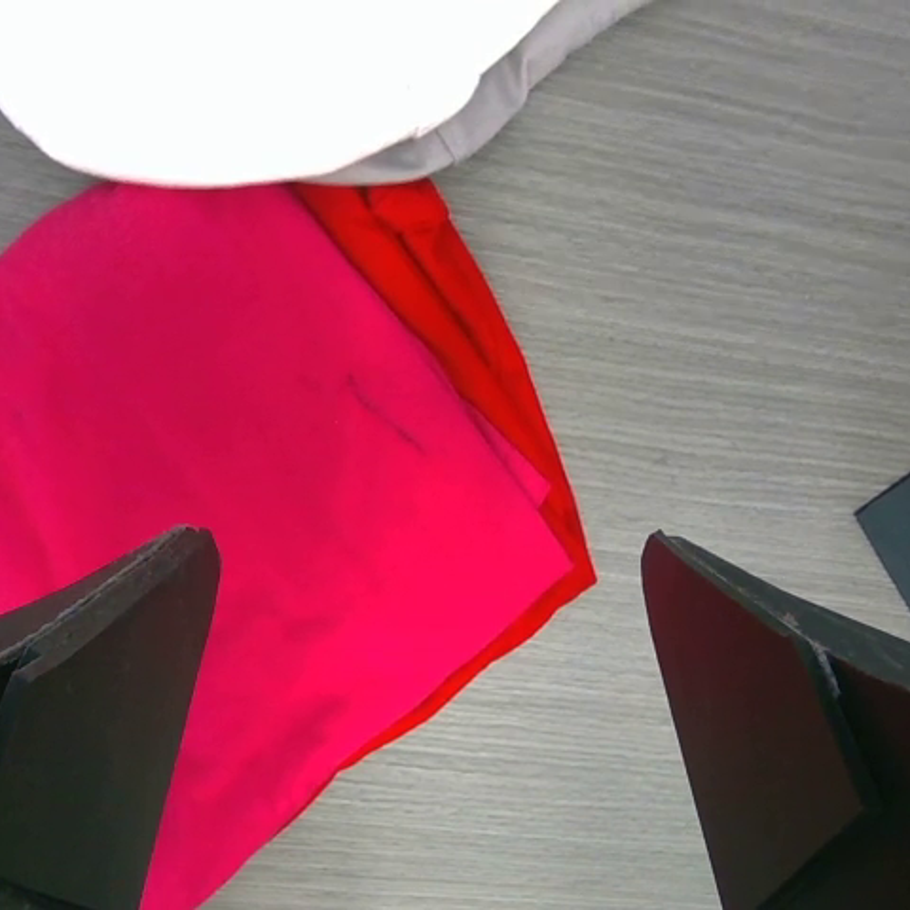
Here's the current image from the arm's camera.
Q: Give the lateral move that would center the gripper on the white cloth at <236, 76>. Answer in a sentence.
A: The side-to-side move that centers the gripper on the white cloth at <236, 76> is 6.6 centimeters left.
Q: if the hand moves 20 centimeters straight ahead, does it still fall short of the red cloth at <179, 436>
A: No
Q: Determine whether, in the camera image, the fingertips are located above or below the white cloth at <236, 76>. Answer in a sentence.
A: In the camera image, the fingertips are below the white cloth at <236, 76>.
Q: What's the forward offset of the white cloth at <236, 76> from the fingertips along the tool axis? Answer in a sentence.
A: Ignoring sideways offset, the white cloth at <236, 76> is ahead of the fingertips along the gripper's pointing direction by 18.0 centimeters.
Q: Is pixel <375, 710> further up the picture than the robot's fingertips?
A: No.
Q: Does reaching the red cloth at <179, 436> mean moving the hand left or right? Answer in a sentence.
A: To line up with the red cloth at <179, 436>, the gripper must shift left.
